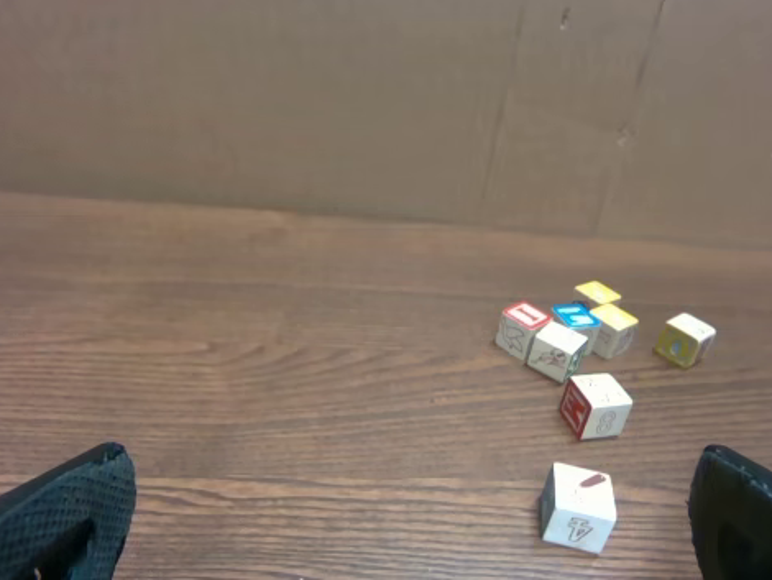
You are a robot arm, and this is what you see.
The lateral correction needed for the block located at (575,505) is to the right.
In the wrist camera image, the vertical offset of the block located at (575,505) from the gripper's pointing line is 5.6 inches down.
Depth-wise, along the approach, the block located at (575,505) lies in front of the fingers by 4.7 inches.
